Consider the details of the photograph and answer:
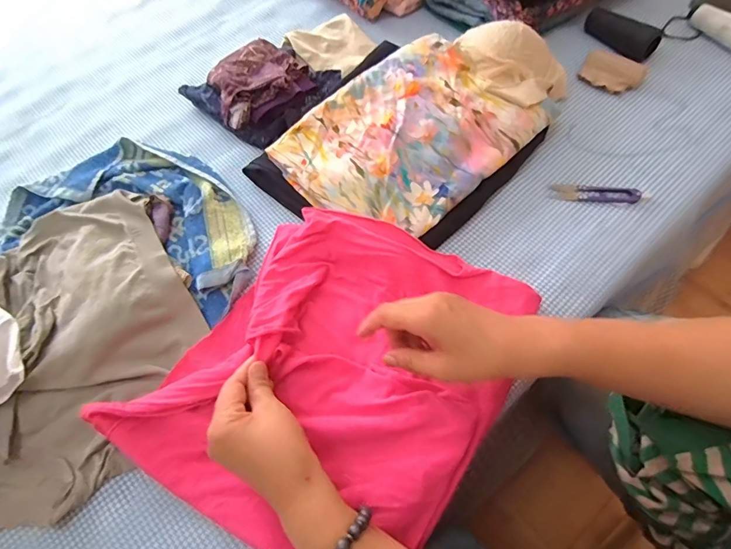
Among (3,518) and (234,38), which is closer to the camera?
(3,518)

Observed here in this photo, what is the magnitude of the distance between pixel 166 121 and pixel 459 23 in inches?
18.48

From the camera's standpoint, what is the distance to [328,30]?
639 millimetres

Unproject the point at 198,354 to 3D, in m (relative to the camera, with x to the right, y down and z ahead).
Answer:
(-0.170, 0.082, 0.417)

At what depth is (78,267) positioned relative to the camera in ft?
1.422

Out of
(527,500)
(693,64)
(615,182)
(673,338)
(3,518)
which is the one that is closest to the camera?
(673,338)

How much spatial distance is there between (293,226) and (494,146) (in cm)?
25.9

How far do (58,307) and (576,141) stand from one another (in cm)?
63.1

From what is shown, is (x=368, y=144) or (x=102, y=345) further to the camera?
(x=368, y=144)

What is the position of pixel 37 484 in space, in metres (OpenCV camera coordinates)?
(-0.299, 0.192, 0.374)

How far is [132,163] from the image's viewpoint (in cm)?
53.5

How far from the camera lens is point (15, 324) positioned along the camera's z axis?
1.338 feet

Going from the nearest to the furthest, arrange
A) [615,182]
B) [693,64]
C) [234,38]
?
[615,182]
[693,64]
[234,38]

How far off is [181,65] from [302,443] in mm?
626

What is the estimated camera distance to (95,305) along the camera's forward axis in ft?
1.332

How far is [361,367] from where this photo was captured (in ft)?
1.316

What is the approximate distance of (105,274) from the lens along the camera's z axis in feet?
1.400

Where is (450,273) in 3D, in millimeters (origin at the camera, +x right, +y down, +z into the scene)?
(90, -1, 434)

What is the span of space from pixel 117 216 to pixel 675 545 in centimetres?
64.5

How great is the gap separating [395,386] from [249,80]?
17.82 inches

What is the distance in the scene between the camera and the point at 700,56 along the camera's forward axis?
58.9cm

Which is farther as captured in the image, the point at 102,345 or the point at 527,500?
the point at 527,500

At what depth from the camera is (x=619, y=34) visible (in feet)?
1.951
